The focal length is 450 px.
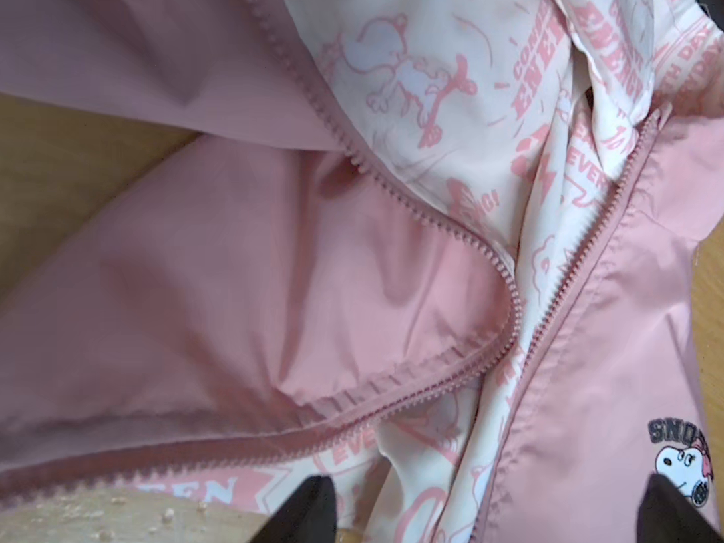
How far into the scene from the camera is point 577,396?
0.694 ft

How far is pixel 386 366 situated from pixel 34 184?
0.12 m

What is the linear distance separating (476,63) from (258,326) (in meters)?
0.12

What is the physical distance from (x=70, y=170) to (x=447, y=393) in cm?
15.3

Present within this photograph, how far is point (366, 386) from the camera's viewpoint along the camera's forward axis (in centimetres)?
18.6

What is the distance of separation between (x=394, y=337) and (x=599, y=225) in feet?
0.36

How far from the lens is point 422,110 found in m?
0.16

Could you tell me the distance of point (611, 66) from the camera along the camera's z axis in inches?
6.48

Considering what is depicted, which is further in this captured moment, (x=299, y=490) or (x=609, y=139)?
(x=609, y=139)

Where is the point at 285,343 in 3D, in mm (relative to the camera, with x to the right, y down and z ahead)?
(-25, 24, 176)

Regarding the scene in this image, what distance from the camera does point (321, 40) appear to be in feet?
0.48

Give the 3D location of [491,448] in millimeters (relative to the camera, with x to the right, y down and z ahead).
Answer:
(58, 75, 197)

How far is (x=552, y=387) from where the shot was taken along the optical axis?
0.21 m

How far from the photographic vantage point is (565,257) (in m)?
0.20

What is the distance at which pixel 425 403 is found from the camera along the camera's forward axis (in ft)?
0.64

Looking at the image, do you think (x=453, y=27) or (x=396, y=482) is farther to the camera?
(x=396, y=482)

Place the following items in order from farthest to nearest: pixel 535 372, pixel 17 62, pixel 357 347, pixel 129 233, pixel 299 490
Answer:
1. pixel 535 372
2. pixel 357 347
3. pixel 129 233
4. pixel 17 62
5. pixel 299 490

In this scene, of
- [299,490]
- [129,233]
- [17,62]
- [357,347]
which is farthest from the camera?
[357,347]

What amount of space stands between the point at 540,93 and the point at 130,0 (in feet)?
0.45

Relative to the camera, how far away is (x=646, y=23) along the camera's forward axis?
169 millimetres

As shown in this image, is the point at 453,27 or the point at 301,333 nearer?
the point at 453,27

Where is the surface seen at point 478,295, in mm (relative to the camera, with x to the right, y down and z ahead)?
(52, 10, 193)
